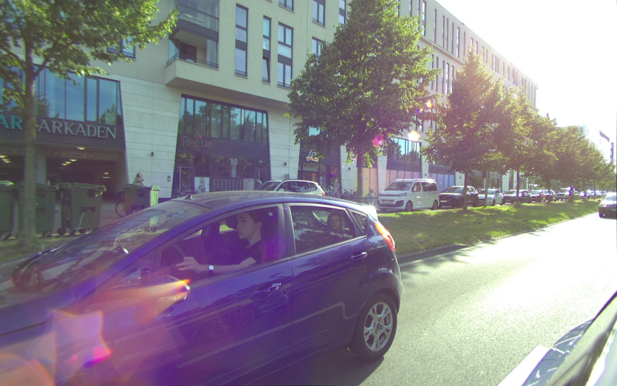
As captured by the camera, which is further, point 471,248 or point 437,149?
point 437,149

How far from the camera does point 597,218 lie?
17664mm

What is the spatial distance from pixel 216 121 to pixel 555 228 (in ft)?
65.8

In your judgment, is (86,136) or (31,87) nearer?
(31,87)

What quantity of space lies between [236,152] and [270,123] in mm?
3887

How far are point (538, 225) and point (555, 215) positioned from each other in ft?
20.7

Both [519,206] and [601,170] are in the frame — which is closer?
[519,206]

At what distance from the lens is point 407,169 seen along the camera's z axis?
3888cm

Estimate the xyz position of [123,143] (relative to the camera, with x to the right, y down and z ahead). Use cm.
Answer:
(-1067, -261, 1886)

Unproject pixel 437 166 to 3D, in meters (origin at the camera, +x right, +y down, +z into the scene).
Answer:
(18.24, -3.04, 43.69)

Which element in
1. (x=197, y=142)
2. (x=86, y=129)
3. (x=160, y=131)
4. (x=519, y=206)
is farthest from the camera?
(x=519, y=206)

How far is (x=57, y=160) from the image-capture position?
24438mm

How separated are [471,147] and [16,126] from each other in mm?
24182

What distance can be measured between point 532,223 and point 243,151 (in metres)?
18.3

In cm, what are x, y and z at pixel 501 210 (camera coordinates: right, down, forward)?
(1210, 128, 1961)

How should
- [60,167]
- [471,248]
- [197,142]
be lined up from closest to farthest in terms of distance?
1. [471,248]
2. [197,142]
3. [60,167]

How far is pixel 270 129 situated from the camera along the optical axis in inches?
1004

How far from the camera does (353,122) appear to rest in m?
11.4

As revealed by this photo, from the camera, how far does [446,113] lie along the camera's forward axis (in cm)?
1895

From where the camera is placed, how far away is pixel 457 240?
29.5ft

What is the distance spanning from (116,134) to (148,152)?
1.92m

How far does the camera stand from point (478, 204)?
24.4m

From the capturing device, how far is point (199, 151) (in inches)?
861
